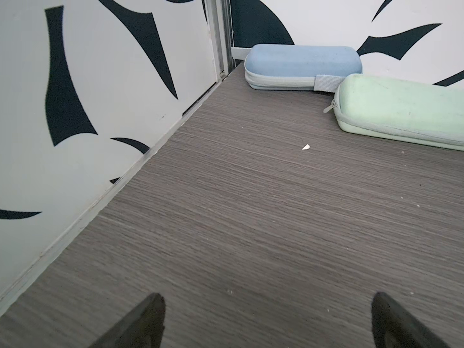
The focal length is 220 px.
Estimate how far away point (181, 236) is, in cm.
18.1
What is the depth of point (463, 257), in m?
0.17
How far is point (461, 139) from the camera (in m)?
0.23
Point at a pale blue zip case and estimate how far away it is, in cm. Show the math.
Pixel: (302, 65)
Edge pixels: (244, 66), (361, 70)
Apparent size = √((361 − 244)² + (70 − 66)²) = 117 px
Physical size ≈ 17.3 cm
Depth = focal length × physical size ÷ apparent size = 220 × 17.3 ÷ 117 = 32.5 cm
